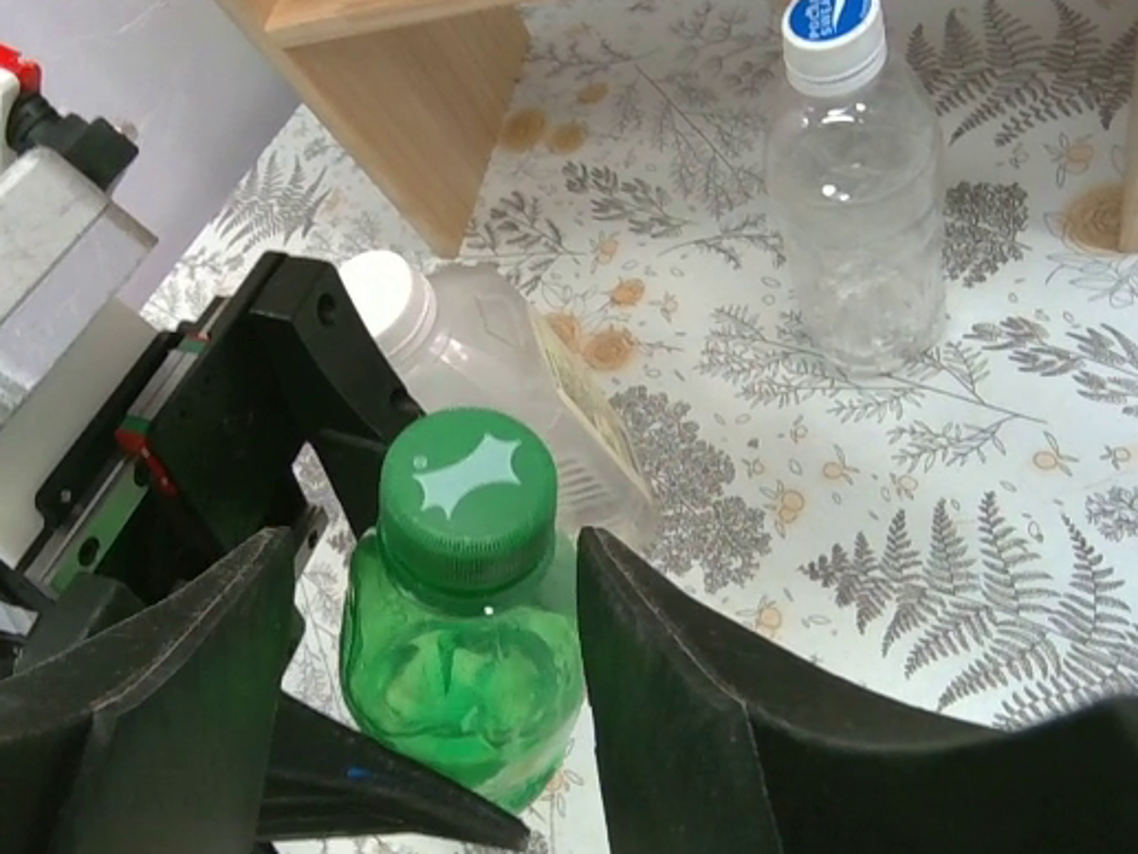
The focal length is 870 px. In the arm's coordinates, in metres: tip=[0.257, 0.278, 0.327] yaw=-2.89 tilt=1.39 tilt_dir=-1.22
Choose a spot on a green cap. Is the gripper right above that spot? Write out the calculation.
Green cap: pixel (467, 516)
Where the gripper would land: (767, 766)
Offset right in the image: about 0.010 m, after correcting for the viewing angle (in raw pixels, the point is left of the landing spot)
Offset up in the image: about 0.000 m
Image right, in the arm's axes = (cos(yaw), sin(yaw)) = (cos(-2.89), sin(-2.89)) = (-0.969, -0.249)
Image up, in the arm's axes = (-sin(yaw), cos(yaw)) = (0.249, -0.969)
Move = offset right * image right + offset up * image up = 0.010 * (-0.969, -0.249) + 0.000 * (0.249, -0.969) = (-0.010, -0.002) m
Goal = tip + move = (0.257, 0.278) + (-0.010, -0.002) = (0.247, 0.276) m
Distance to move = sqrt((-0.010)^2 + (-0.002)^2) = 0.010 m
Lined up (within 0.02 m)? 0.010 < 0.02, so yes
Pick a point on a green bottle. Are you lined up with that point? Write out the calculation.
Green bottle: pixel (463, 659)
Where the gripper would land: (767, 766)
Offset right in the image: about -0.009 m
Offset up in the image: about -0.012 m, after correcting for the viewing angle (in raw pixels, the point is above the landing spot)
Image right, in the arm's axes = (cos(yaw), sin(yaw)) = (cos(-2.89), sin(-2.89)) = (-0.969, -0.249)
Image up, in the arm's axes = (-sin(yaw), cos(yaw)) = (0.249, -0.969)
Move = offset right * image right + offset up * image up = -0.009 * (-0.969, -0.249) + (-0.012) * (0.249, -0.969) = (0.006, 0.014) m
Goal = tip + move = (0.257, 0.278) + (0.006, 0.014) = (0.263, 0.292) m
Distance to move = sqrt(0.006^2 + 0.014^2) = 0.015 m
Lined up (within 0.02 m)? 0.015 < 0.02, so yes
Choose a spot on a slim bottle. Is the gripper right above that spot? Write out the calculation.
Slim bottle: pixel (852, 137)
Where the gripper would land: (767, 766)
Offset right in the image: about 0.091 m
Offset up in the image: about 0.181 m
Image right, in the arm's axes = (cos(yaw), sin(yaw)) = (cos(-2.89), sin(-2.89)) = (-0.969, -0.249)
Image up, in the arm's axes = (-sin(yaw), cos(yaw)) = (0.249, -0.969)
Move = offset right * image right + offset up * image up = 0.091 * (-0.969, -0.249) + 0.181 * (0.249, -0.969) = (-0.043, -0.198) m
Goal = tip + move = (0.257, 0.278) + (-0.043, -0.198) = (0.214, 0.080) m
Distance to move = sqrt((-0.043)^2 + (-0.198)^2) = 0.203 m
Lined up (within 0.02 m)? 0.203 >= 0.02, so no
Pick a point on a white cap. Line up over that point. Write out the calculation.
White cap: pixel (833, 23)
Where the gripper would land: (767, 766)
Offset right in the image: about 0.091 m
Offset up in the image: about 0.193 m
Image right, in the arm's axes = (cos(yaw), sin(yaw)) = (cos(-2.89), sin(-2.89)) = (-0.969, -0.249)
Image up, in the arm's axes = (-sin(yaw), cos(yaw)) = (0.249, -0.969)
Move = offset right * image right + offset up * image up = 0.091 * (-0.969, -0.249) + 0.193 * (0.249, -0.969) = (-0.040, -0.210) m
Goal = tip + move = (0.257, 0.278) + (-0.040, -0.210) = (0.217, 0.068) m
Distance to move = sqrt((-0.040)^2 + (-0.210)^2) = 0.214 m
Lined up to begin with (within 0.02 m)? 0.214 >= 0.02, so no
